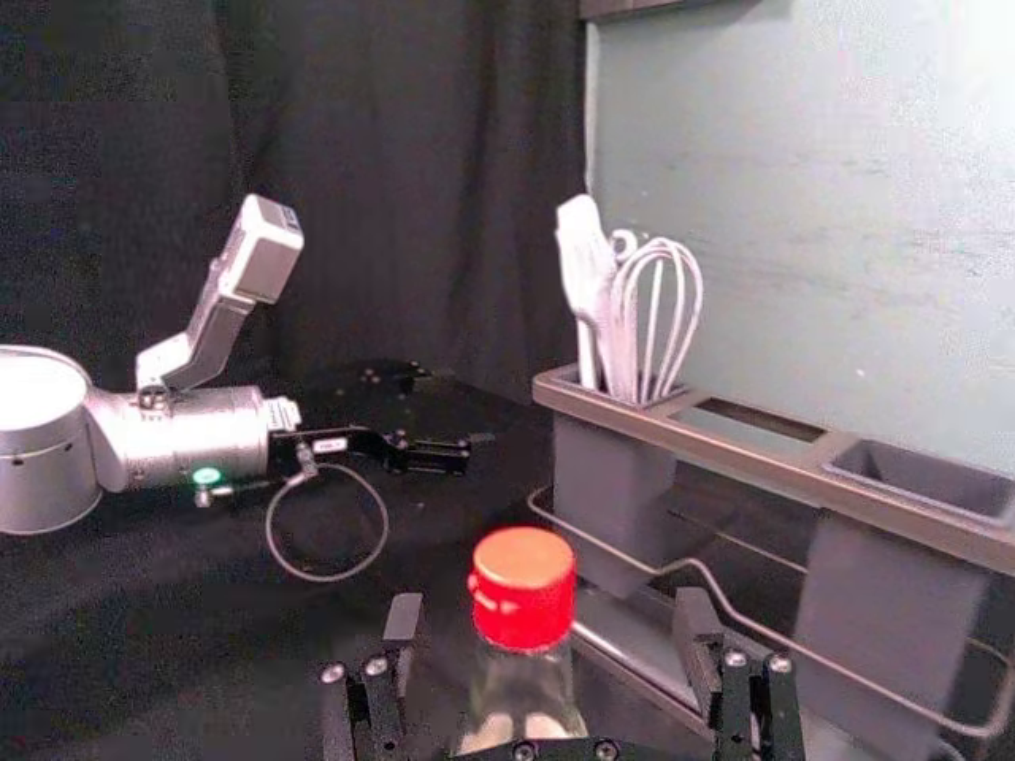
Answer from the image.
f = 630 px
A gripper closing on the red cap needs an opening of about 3.0 cm.
